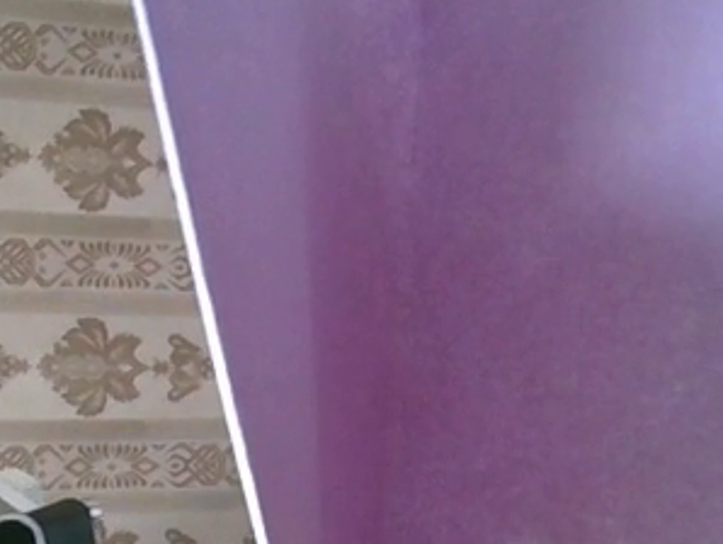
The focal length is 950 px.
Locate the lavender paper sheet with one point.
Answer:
[629, 297]

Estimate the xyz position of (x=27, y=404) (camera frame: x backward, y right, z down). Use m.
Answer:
(-0.632, -0.228, 0.090)

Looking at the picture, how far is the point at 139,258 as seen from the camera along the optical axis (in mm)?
660

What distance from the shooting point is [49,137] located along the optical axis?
64.0 centimetres

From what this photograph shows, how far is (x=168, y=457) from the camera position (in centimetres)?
66.4

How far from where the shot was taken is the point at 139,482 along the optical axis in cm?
65.7

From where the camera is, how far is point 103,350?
25.60 inches

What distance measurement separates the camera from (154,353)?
66.2 centimetres

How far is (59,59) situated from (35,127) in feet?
0.157

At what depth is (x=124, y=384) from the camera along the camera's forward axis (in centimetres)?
65.5

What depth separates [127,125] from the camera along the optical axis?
2.158 ft

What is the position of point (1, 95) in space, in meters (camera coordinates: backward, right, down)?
(-0.630, -0.237, -0.115)
